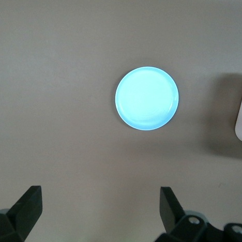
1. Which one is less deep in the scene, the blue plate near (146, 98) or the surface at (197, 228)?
surface at (197, 228)
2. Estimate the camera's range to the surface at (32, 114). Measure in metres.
0.602
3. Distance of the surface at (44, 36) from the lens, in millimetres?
570
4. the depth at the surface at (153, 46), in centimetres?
58.7
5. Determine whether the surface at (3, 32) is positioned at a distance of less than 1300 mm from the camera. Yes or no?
Yes
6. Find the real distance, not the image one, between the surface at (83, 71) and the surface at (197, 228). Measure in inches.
21.6
